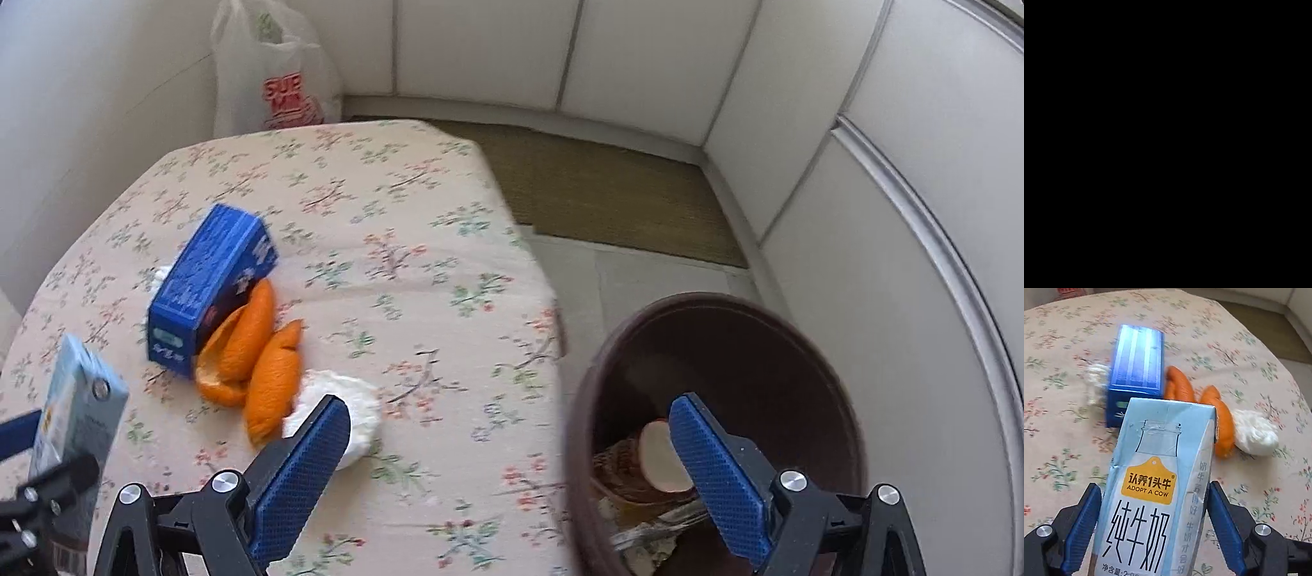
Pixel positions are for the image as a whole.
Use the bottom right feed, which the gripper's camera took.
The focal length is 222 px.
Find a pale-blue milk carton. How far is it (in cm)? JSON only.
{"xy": [1149, 504], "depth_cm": 9.9}
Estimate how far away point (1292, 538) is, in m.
0.19
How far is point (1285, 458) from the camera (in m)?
0.24
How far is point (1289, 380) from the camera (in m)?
0.31
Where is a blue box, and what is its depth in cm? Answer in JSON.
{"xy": [1138, 371], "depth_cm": 22.9}
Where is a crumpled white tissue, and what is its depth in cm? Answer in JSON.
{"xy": [1255, 433], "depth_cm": 21.5}
